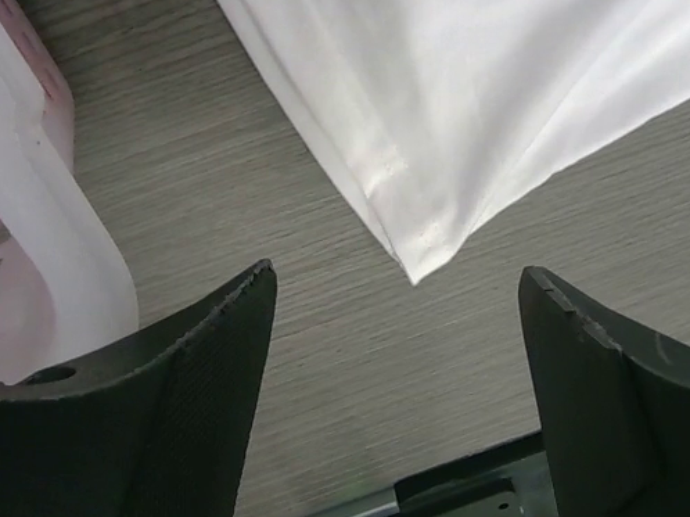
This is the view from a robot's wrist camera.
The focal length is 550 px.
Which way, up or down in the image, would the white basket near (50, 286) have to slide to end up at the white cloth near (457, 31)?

Up

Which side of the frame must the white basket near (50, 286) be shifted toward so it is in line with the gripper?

Right

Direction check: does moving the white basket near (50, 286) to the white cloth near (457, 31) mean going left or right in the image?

Right

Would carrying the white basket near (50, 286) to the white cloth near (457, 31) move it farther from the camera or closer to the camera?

Farther

